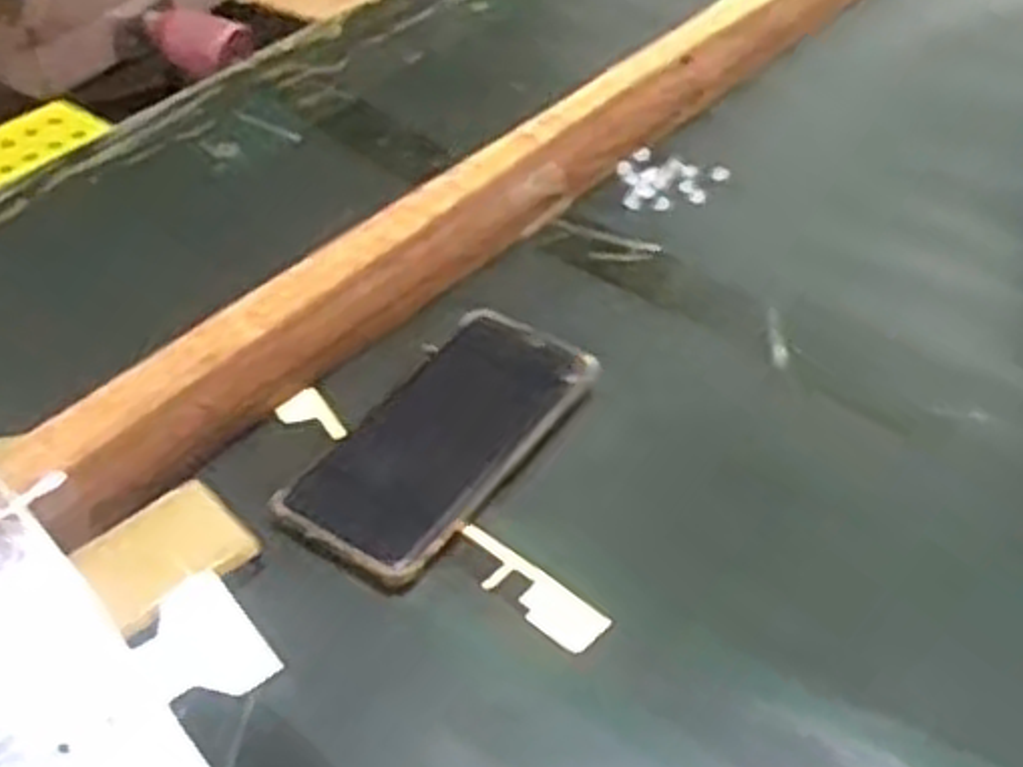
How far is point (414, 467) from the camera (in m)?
0.57
